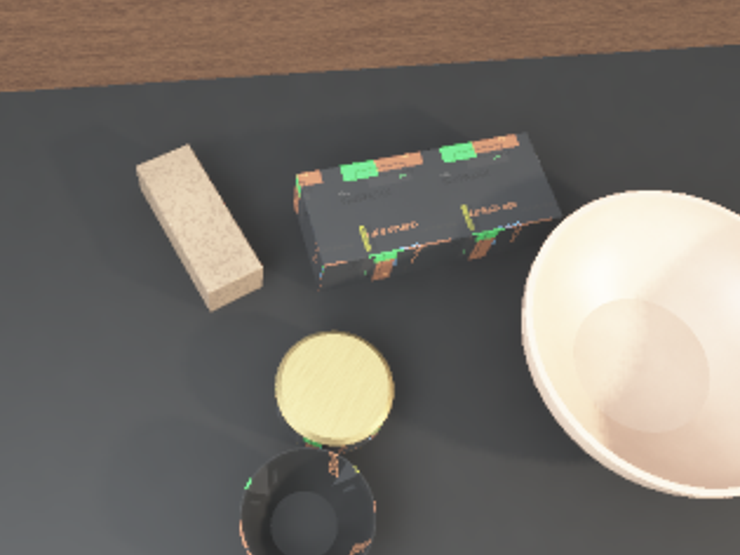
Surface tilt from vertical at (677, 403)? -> About 90°.
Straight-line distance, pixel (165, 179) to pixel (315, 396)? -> About 8.2 inches.
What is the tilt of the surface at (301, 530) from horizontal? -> About 0°.
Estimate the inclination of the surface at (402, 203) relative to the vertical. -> About 90°.
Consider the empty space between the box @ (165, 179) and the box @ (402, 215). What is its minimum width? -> About 1.7 inches.
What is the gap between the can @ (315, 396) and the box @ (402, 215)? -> About 1.8 inches.
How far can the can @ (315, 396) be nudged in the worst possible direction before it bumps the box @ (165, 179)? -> About 2.5 inches.
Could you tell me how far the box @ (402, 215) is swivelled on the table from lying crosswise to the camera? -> About 16°.
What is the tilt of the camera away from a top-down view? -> About 26°.
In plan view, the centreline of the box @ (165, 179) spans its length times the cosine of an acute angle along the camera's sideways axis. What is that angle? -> About 58°.
